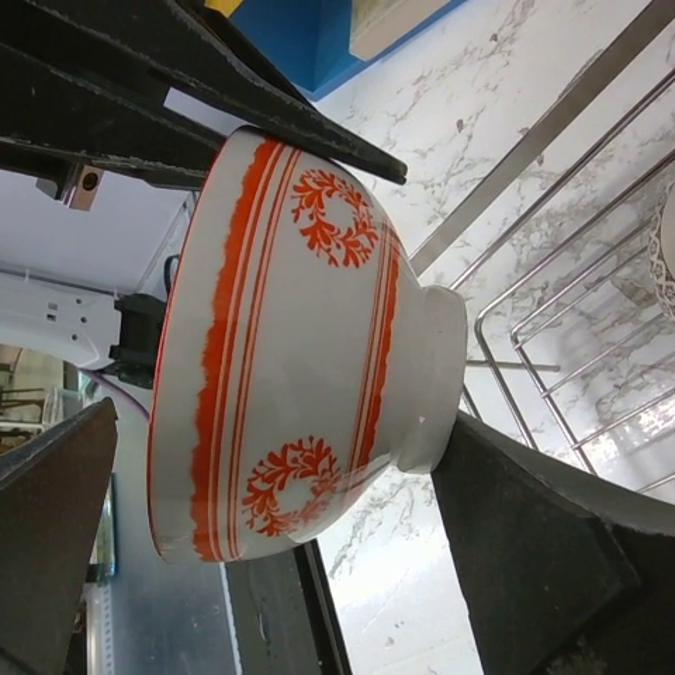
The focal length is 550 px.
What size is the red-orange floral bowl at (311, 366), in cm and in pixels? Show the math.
Actual span: about 8.5 cm
Edge pixels: (277, 552), (346, 170)
Span in the image = sqrt((346 - 277)^2 + (552 - 170)^2) = 388 px
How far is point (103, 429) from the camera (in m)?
0.139
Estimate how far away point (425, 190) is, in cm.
41.5
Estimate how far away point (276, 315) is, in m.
0.099
